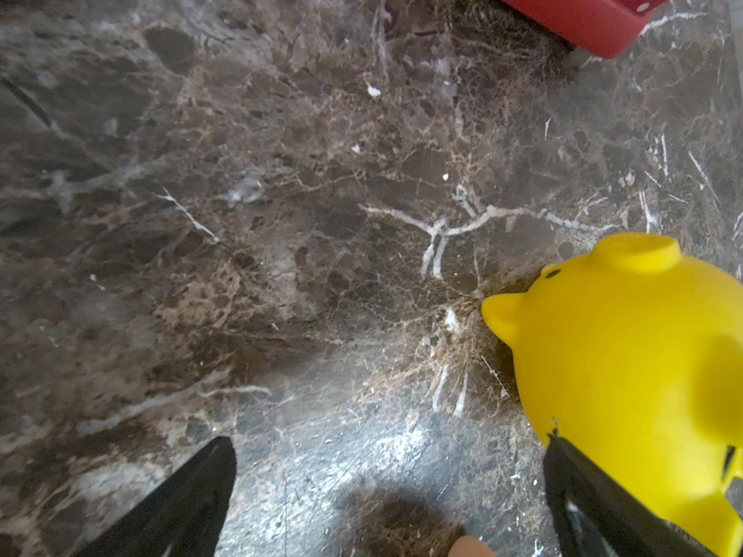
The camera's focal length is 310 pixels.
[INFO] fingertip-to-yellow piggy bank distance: 10.0 centimeters
